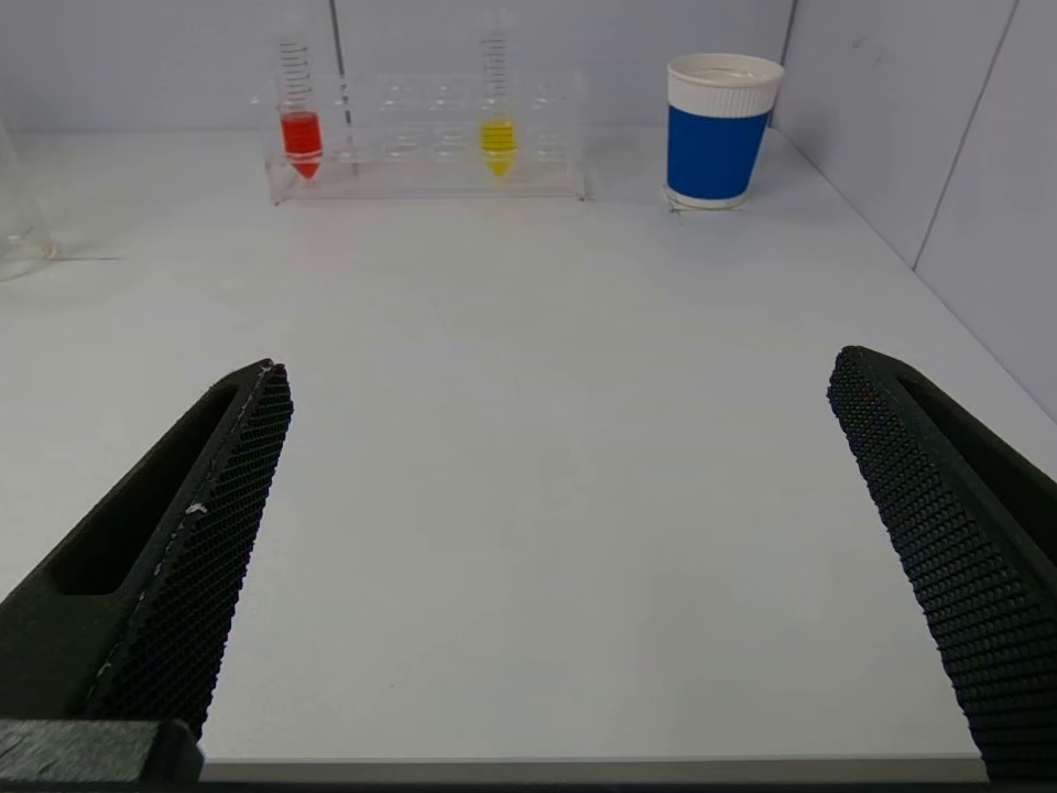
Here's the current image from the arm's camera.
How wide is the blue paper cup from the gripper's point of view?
0.062 m
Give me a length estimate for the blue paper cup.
0.111 m
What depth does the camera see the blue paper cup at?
0.455 m
